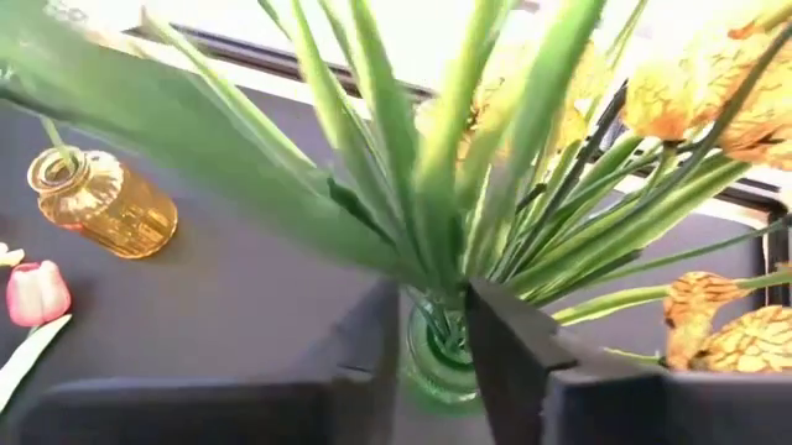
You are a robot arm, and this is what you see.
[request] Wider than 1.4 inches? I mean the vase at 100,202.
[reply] Yes.
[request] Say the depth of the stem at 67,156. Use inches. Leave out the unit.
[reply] 10
